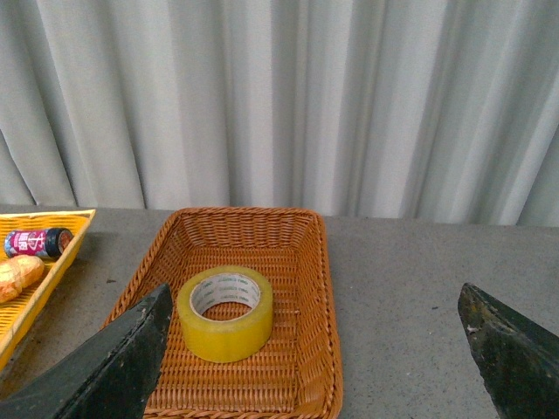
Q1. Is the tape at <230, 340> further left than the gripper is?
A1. Yes

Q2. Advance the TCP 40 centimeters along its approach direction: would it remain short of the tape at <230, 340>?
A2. No

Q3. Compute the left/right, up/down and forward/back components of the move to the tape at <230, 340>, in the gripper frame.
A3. Left 6.1 centimeters / down 22.9 centimeters / forward 17.3 centimeters

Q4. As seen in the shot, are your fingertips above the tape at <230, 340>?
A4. Yes

